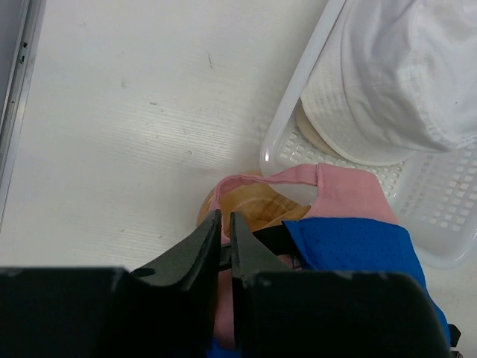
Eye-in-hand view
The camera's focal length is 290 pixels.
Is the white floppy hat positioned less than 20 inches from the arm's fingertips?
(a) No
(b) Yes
b
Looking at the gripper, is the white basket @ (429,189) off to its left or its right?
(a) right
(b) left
a
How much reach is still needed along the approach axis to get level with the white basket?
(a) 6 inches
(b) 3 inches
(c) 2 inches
a
